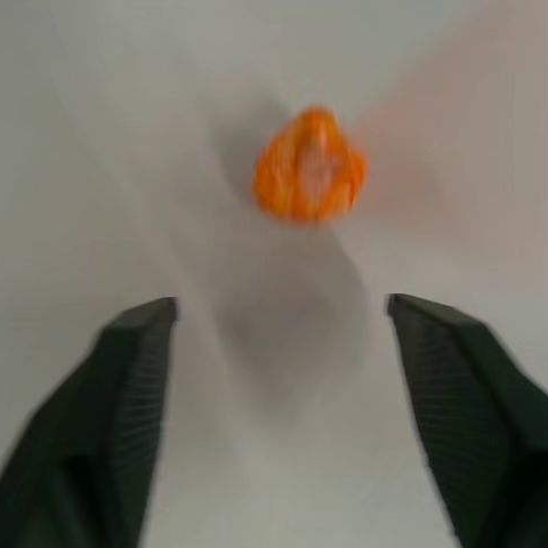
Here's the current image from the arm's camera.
How much distance separates the camera from the orange-yellow lollipop?
Answer:
11.1 centimetres
From this photo, how wide is the orange-yellow lollipop?
Answer:
2.8 centimetres
